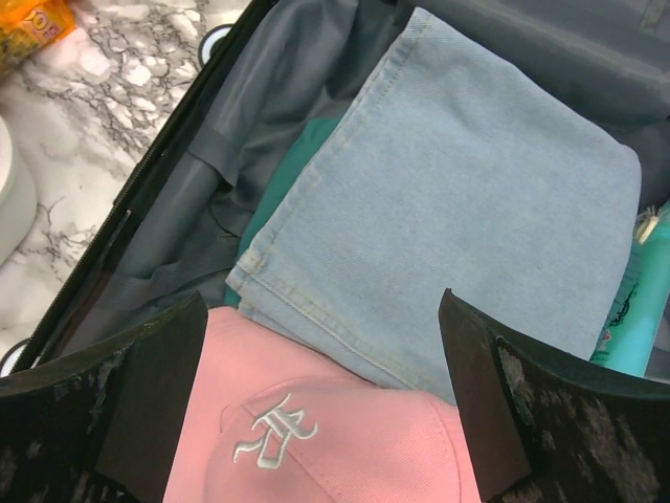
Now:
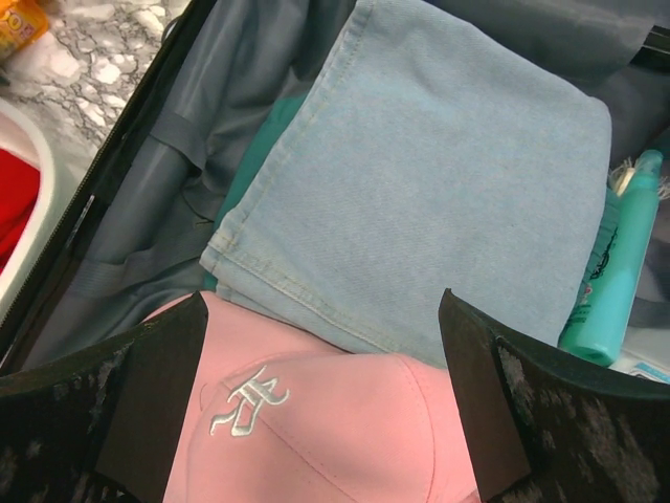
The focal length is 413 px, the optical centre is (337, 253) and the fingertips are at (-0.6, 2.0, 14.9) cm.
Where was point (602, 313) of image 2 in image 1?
[621, 360]
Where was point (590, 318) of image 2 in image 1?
[609, 364]
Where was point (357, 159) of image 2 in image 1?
[388, 188]
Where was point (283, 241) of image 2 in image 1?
[309, 264]
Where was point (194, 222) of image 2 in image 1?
[218, 236]
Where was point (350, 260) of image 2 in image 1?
[375, 288]
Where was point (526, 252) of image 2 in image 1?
[550, 295]
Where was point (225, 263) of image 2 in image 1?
[252, 284]
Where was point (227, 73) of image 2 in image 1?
[265, 91]
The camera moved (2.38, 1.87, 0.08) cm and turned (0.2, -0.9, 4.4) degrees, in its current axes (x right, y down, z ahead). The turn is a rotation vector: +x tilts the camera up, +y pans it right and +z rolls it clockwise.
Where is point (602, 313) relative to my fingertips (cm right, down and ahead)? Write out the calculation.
Match in image 1: (621, 360)
Lens distortion: small
Corrected for the turn = (621, 360) rotated by (-0.2, 0.9, -4.4) degrees = (638, 340)
Shift in x = 638 - 602 = 36 px
Pixels from centre = 638 - 337 = 301 px
Depth = (focal length * move right - pixels from centre * move ahead) / shift = (413 * 2.38 - 301 * 0.08) / 36 = (982.94 - 24.08) / 36 = 958.86 / 36 = 26.6 cm
Right of the camera ~ 17.3 cm
Down from the camera ~ 3.9 cm
Offset = (right, down, depth) - fingertips = (17.3, 3.9, 26.6) - (-0.6, 2.0, 14.9) = (17.9, 1.9, 11.7) cm
Is that point where the fingertips would close? no
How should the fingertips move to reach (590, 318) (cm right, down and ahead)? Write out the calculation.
Match in image 1: (609, 364)
Lens distortion: small
Corrected for the turn = (609, 364) rotated by (-0.2, 0.9, -4.4) degrees = (627, 345)
Shift in x = 627 - 590 = 37 px
Pixels from centre = 627 - 337 = 290 px
Depth = (focal length * move right - pixels from centre * move ahead) / shift = (413 * 2.38 - 290 * 0.08) / 37 = (982.94 - 23.2) / 37 = 959.74 / 37 = 25.9 cm
Right of the camera ~ 16.1 cm
Down from the camera ~ 4.1 cm
Offset = (right, down, depth) - fingertips = (16.1, 4.1, 25.9) - (-0.6, 2.0, 14.9) = (16.7, 2.1, 11.0) cm
Is that point where the fingertips would close? no
